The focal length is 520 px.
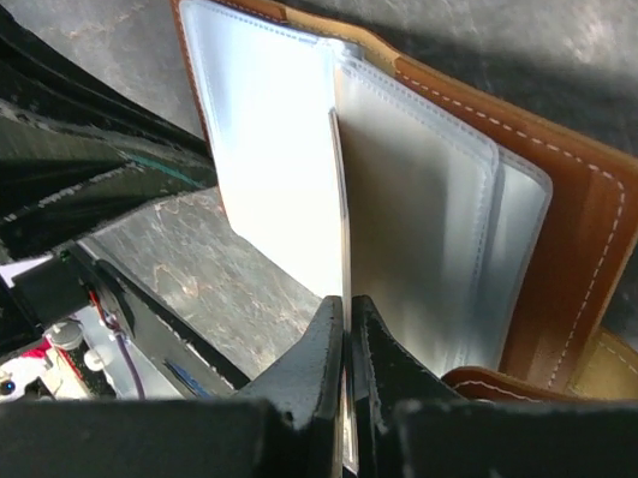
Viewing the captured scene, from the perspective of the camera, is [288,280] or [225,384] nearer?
[288,280]

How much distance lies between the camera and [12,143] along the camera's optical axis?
16.4 centimetres

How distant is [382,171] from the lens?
0.132m

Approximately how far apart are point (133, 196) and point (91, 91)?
41 millimetres

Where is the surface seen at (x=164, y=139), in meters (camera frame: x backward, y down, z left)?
(-0.193, -0.036, 0.056)

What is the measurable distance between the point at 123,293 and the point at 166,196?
321 mm

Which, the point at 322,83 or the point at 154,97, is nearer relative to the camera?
the point at 322,83

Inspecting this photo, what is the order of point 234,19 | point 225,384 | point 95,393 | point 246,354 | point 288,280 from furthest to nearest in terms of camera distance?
point 95,393, point 225,384, point 246,354, point 288,280, point 234,19

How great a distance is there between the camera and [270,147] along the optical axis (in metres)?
0.169

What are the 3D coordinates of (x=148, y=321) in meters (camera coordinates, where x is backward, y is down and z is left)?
(-0.480, 0.075, 0.153)

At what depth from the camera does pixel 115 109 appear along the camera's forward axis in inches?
7.17

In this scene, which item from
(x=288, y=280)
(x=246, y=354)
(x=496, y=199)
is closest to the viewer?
(x=496, y=199)

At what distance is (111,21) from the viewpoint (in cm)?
23.3

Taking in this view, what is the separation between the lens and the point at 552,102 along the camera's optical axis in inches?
3.88

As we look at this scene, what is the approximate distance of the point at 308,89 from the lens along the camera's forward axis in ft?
0.467

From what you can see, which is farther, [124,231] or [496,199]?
[124,231]

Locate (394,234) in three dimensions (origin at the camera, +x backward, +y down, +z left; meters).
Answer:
(-0.138, -0.001, -0.020)

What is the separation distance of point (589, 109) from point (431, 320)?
0.223ft

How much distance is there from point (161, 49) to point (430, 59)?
134mm

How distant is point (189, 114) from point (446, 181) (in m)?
0.138

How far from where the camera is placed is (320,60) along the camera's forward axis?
0.134 metres

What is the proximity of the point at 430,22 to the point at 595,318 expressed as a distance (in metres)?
0.071

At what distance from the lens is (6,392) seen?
54.10 inches
